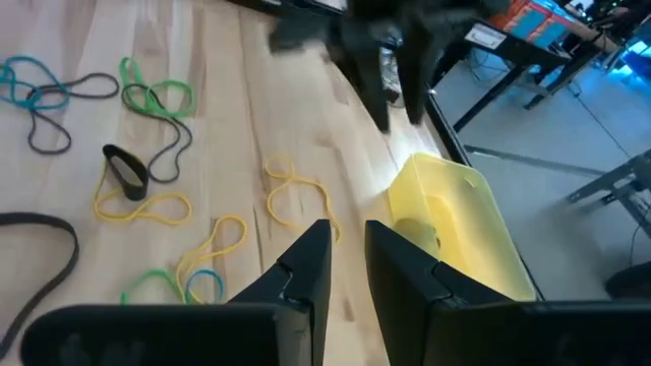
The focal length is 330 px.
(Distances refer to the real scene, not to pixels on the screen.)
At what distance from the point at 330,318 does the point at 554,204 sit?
275.2cm

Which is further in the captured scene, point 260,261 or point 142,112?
point 142,112

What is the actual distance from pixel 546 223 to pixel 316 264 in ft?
8.800

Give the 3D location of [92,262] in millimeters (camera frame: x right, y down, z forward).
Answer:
(-178, 63, 252)

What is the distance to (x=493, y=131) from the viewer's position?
271.8 cm

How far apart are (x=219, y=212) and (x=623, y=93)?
608.6 cm

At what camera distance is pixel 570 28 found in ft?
5.134

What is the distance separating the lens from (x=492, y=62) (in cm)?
342.2

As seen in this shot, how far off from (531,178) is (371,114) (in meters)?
2.750

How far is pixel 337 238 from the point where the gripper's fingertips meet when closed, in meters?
0.263

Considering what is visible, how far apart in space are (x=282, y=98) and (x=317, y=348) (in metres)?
0.425

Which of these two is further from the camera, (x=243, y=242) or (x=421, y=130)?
(x=421, y=130)

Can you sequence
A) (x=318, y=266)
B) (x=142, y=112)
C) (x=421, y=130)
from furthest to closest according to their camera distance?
(x=421, y=130)
(x=142, y=112)
(x=318, y=266)

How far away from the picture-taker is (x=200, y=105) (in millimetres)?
392

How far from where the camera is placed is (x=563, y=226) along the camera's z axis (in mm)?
2317

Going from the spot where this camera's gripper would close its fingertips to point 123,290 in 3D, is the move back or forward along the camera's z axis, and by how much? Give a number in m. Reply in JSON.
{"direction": "forward", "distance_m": 0.142}

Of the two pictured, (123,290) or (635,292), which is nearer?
(123,290)

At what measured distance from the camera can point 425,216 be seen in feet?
1.181

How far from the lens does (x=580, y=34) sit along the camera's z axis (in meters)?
1.862

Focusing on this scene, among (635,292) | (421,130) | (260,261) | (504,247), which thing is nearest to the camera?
(260,261)

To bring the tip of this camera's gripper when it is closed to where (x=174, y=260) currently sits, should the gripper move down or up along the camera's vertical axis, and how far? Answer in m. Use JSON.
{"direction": "down", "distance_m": 0.049}

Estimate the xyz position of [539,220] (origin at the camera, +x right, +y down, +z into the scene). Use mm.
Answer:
(1475, 262, 2234)

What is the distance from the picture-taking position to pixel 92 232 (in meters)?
0.264

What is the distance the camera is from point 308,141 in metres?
0.437

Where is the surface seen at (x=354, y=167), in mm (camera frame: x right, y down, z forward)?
(42, -19, 449)

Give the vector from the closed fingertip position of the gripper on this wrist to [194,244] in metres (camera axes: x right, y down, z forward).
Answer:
(-0.125, 0.038, 0.186)

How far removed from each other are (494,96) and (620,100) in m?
4.002
